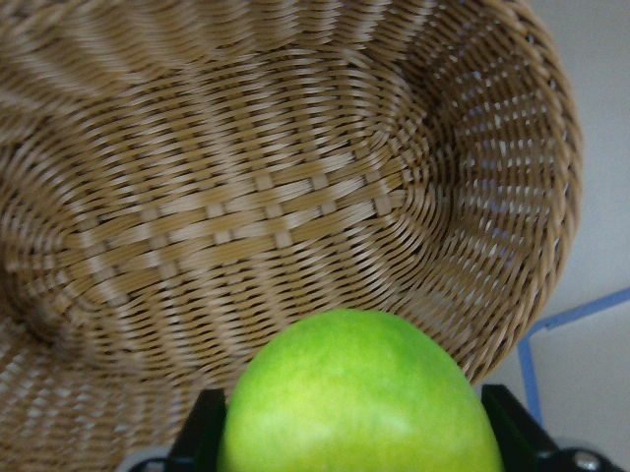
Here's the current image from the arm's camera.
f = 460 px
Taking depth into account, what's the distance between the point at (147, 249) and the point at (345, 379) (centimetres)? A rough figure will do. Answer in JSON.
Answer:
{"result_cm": 15}
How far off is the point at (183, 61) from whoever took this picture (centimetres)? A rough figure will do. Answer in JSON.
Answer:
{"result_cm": 22}
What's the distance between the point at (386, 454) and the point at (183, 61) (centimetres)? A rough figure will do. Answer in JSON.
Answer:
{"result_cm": 19}
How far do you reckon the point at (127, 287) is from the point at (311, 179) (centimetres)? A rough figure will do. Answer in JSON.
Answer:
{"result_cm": 11}
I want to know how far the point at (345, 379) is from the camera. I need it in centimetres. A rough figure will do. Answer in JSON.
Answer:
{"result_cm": 13}
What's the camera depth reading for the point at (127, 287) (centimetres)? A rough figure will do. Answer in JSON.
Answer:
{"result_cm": 24}
